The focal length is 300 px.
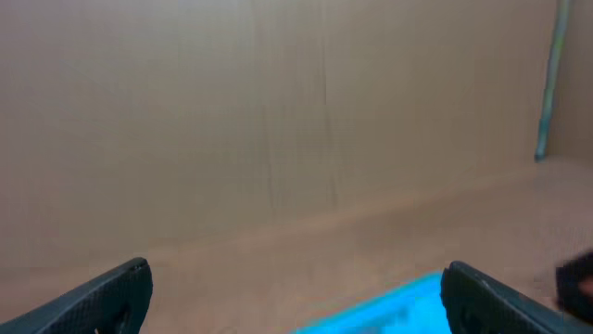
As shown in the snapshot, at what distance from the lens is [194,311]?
42.3cm

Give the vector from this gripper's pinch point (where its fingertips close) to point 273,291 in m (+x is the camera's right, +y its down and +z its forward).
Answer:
(-0.035, 0.149, 0.350)

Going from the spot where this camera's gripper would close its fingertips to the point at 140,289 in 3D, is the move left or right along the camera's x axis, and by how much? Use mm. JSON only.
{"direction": "left", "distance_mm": 46}

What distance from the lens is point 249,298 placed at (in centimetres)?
43.7

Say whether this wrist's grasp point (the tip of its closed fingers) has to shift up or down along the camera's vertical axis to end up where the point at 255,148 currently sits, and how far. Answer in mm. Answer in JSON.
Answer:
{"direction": "up", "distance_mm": 74}

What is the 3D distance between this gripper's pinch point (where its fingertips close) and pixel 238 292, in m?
0.397

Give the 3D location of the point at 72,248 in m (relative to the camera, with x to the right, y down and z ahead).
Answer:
(-0.426, 0.151, 0.564)

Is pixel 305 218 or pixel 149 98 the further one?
pixel 305 218

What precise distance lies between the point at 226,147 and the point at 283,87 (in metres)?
0.172

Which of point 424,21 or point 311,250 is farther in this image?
point 424,21

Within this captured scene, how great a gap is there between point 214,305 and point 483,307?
423mm

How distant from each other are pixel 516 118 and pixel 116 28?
997mm

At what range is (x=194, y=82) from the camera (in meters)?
0.573

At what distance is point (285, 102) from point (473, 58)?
507 mm

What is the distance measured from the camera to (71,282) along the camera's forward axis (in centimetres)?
51.9

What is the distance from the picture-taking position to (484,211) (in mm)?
621

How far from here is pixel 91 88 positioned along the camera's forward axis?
1.720 feet

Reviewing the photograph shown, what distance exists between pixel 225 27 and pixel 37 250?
0.540 m

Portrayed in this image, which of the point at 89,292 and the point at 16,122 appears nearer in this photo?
the point at 89,292

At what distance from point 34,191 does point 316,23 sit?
61.7 cm

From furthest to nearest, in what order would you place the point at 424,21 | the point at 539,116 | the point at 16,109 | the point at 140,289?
the point at 539,116, the point at 424,21, the point at 16,109, the point at 140,289

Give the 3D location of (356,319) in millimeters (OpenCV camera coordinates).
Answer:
(71, 186, 367)

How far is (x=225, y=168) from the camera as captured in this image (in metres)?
0.623

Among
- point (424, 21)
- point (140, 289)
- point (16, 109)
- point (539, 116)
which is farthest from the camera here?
point (539, 116)

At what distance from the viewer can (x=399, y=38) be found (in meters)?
0.686

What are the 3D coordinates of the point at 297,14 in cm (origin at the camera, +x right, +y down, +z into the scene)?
(0.0, -31.1, 60.7)

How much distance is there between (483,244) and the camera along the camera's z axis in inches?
20.08
